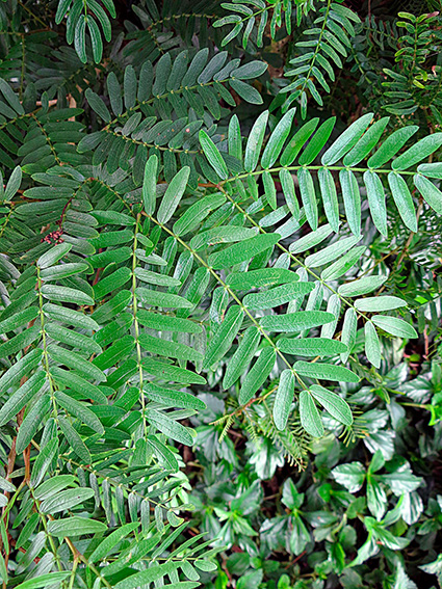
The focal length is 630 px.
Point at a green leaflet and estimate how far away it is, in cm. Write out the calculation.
Position in the image: (295, 321)
Endpoints: (261, 324), (334, 317)
Span in pixels = sqrt((334 - 261)^2 + (324 - 317)^2) = 73 px
Physical span: about 4.3 cm
Depth = focal length * physical span / span in pixels = 630 * 4.3 / 73 = 37.1 cm
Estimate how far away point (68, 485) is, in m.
0.396
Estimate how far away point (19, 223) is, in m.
0.436
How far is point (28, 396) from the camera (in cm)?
37.5
